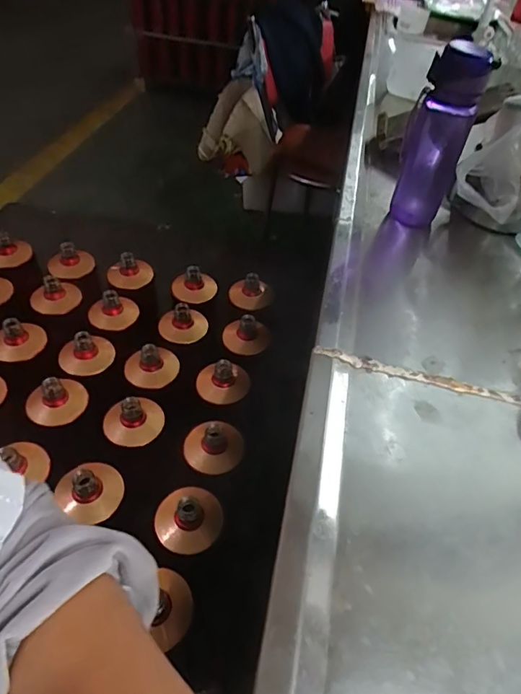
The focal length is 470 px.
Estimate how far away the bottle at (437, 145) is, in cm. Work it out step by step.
Edge pixels: (473, 42), (401, 225)
Actual size ≈ 27.4 cm
Size in the image = sqrt((473 - 401)^2 + (225 - 42)^2) = 197 px
Depth = focal length * actual size / size in the image = 470 * 27.4 / 197 = 65.4 cm
